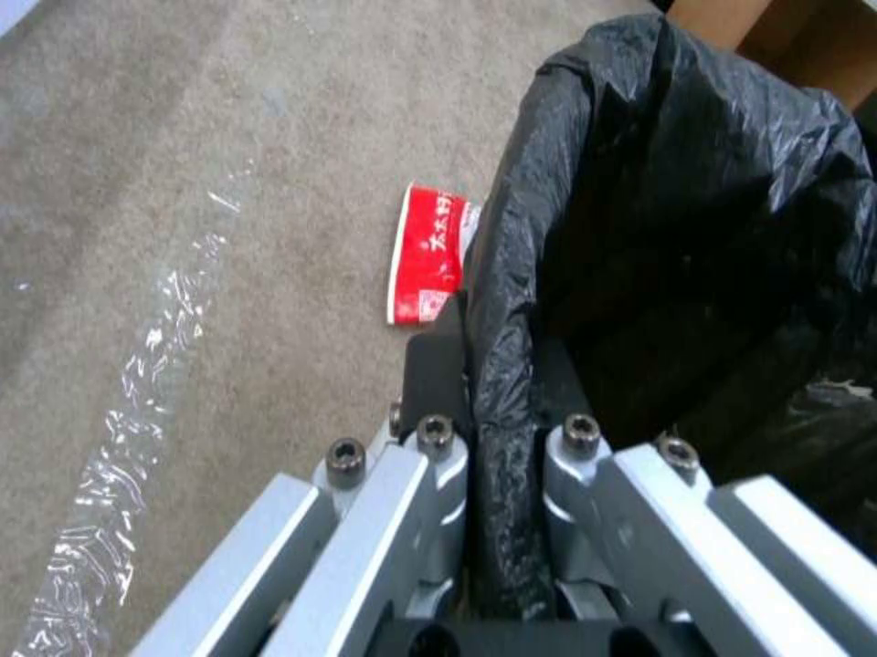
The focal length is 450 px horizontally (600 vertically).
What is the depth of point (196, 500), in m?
0.334
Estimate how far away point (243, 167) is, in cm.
48.0
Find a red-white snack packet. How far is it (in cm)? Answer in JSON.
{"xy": [437, 220], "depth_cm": 52.4}
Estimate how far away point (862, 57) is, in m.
1.133
